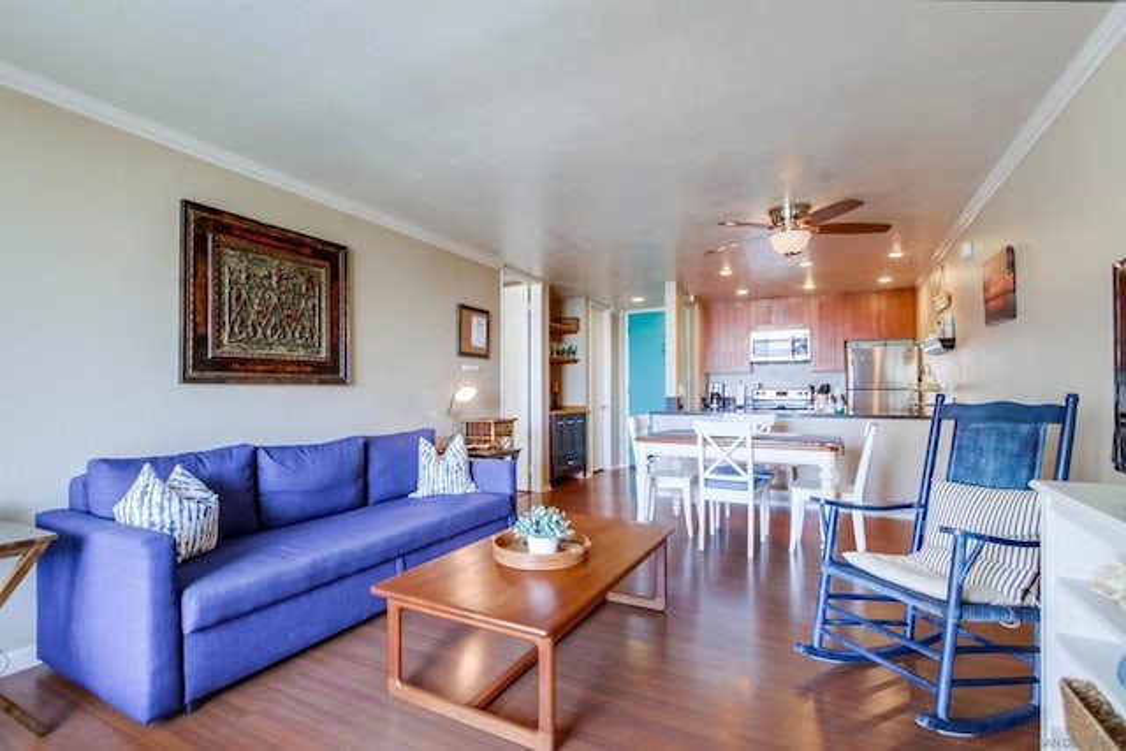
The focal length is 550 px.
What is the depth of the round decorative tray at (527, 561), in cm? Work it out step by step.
Edges: (491, 548), (587, 556)
Physical span ~ 37.2 cm
Span in pixels = sqrt((587 - 491)**2 + (556 - 548)**2) = 96 px
Distance = focal length * physical span / span in pixels = 550 * 37.2 / 96 = 213.1 cm
